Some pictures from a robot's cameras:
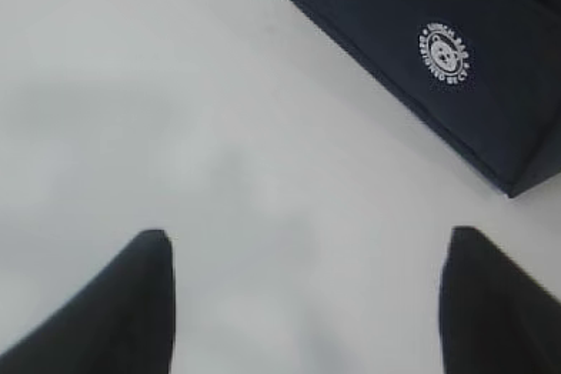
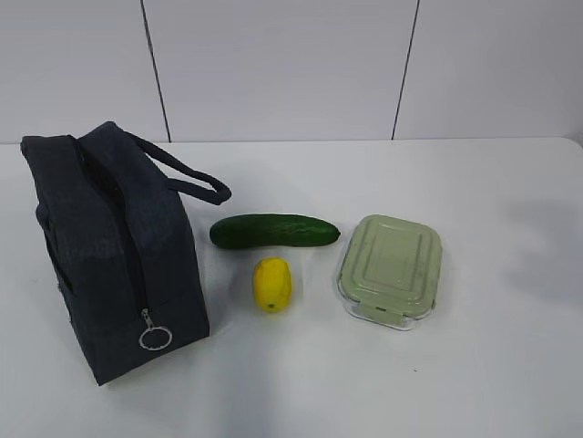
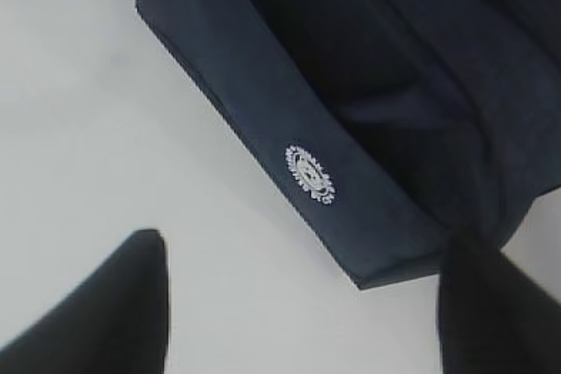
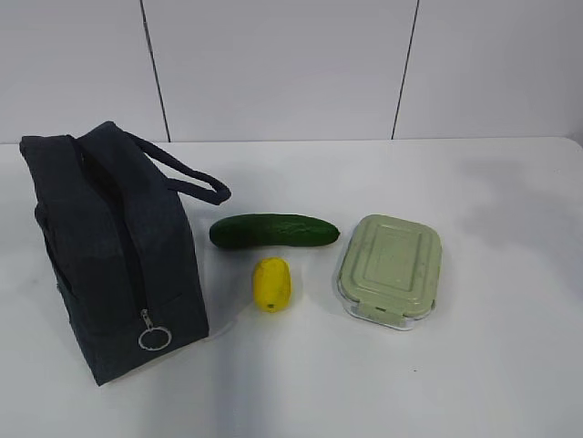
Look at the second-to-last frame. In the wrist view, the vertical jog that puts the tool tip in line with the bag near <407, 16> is 13 millimetres up.
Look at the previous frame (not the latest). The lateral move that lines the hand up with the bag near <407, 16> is 35 millimetres right.
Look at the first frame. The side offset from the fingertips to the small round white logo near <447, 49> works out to 75 millimetres right.
